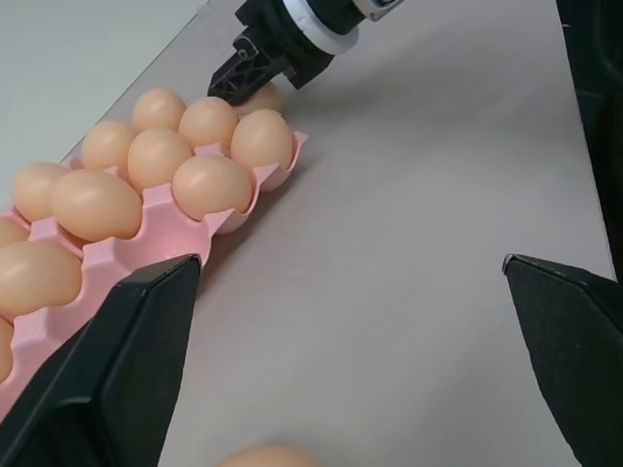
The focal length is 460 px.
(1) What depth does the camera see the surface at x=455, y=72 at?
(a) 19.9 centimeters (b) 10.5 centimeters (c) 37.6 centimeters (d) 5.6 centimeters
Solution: c
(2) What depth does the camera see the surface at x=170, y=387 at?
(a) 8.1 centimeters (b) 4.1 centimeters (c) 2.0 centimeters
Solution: a
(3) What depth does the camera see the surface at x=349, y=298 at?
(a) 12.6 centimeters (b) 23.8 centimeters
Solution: b
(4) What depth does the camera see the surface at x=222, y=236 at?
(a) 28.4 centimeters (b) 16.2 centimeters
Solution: a
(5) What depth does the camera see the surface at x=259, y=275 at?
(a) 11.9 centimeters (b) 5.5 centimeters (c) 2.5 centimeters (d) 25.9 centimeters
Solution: d
